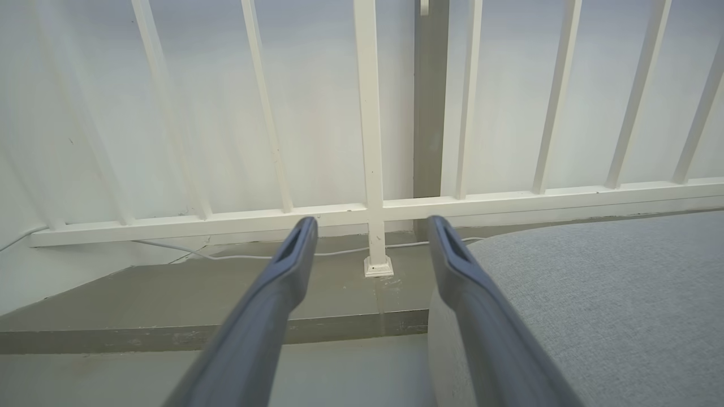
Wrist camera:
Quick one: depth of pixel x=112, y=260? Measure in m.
around 0.797 m
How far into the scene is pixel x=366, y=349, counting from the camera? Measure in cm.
around 59.8 cm
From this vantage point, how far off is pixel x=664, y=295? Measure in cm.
around 22.8 cm
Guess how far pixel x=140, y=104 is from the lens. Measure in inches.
around 30.0 in
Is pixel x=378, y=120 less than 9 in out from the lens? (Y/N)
N
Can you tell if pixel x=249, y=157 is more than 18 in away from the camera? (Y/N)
Y
